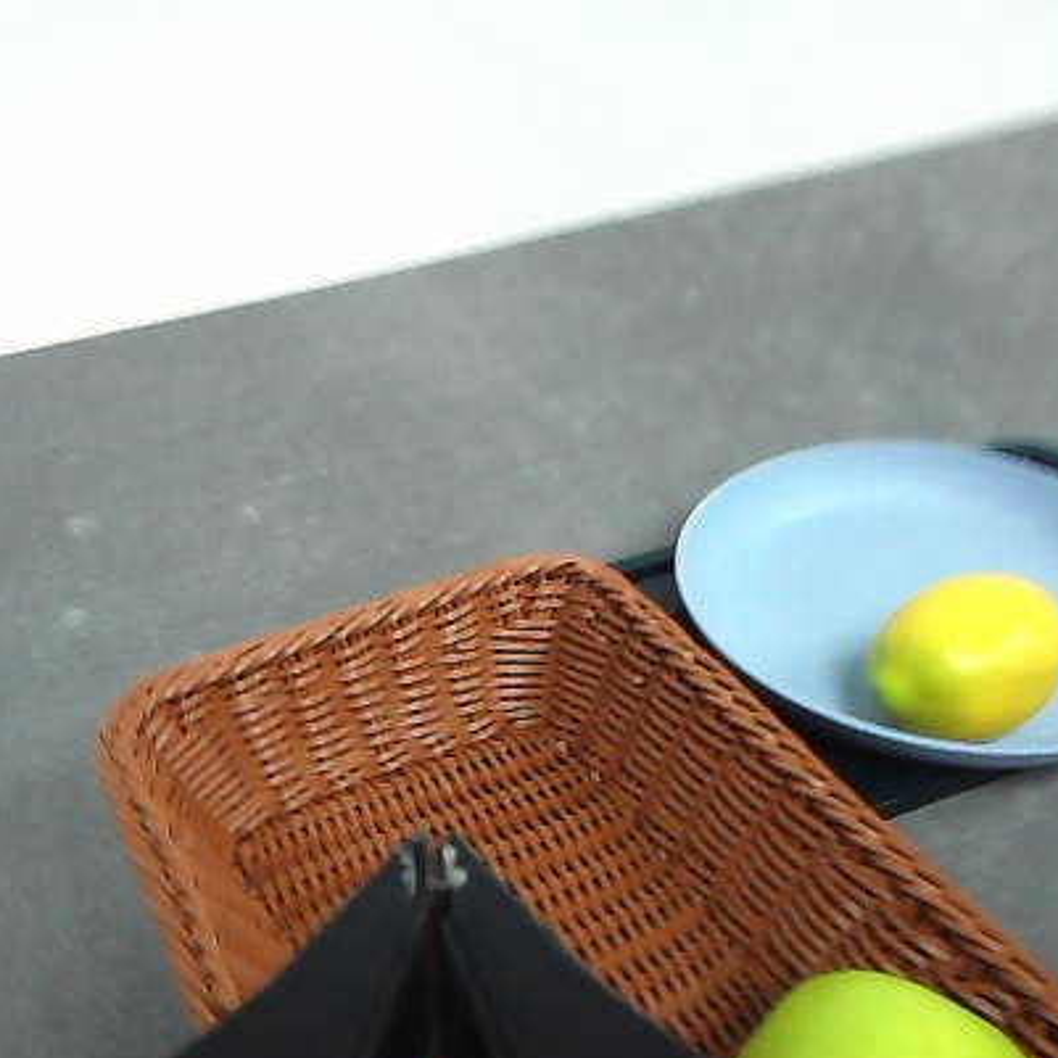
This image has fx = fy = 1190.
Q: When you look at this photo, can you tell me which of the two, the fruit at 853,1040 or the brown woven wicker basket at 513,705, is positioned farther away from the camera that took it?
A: It would be the brown woven wicker basket.
